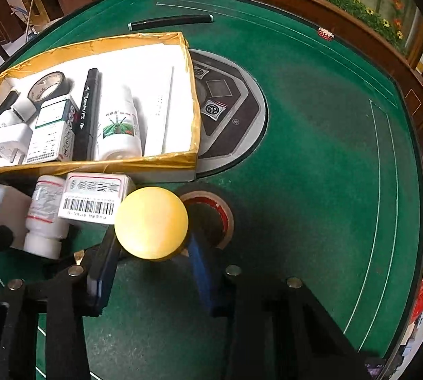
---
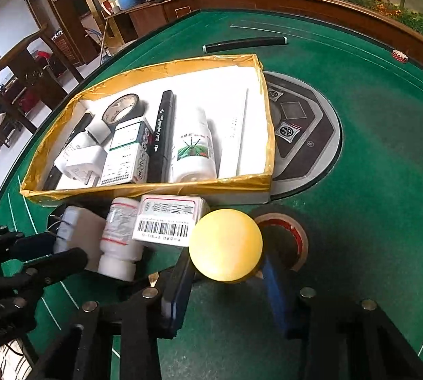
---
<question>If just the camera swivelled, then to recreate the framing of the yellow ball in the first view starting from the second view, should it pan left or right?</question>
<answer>right</answer>
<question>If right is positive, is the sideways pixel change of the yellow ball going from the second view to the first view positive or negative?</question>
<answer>negative</answer>
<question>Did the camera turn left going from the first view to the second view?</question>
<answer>yes</answer>
